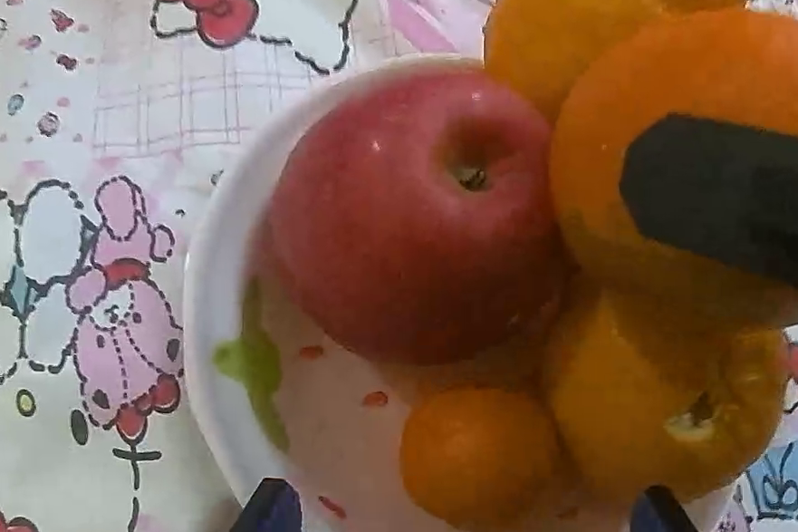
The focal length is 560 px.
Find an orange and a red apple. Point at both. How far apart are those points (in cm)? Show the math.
Orange: pixel (764, 70), depth ≈ 7.1 cm
Red apple: pixel (412, 221), depth ≈ 11.9 cm
Offset in the image plane ≈ 6.1 cm
Depth offset = 11.9 - 7.1 = 4.8 cm
Total distance = √(offset in the image plane² + depth offset²) = √(6.1² + 4.8²) = 7.8 cm
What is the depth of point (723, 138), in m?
0.06
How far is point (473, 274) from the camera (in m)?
0.13
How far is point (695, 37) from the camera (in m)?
0.08
